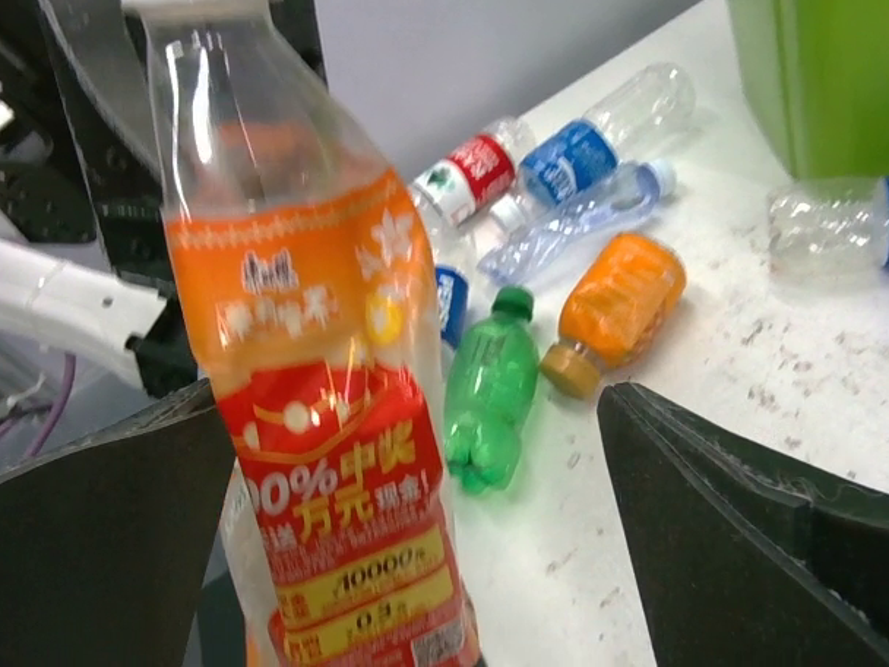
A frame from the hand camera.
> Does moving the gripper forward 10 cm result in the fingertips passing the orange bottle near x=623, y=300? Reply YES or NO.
NO.
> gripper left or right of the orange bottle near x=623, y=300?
left
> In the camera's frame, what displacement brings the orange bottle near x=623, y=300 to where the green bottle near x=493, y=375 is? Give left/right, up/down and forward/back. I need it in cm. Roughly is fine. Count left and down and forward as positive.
[9, 5, 0]
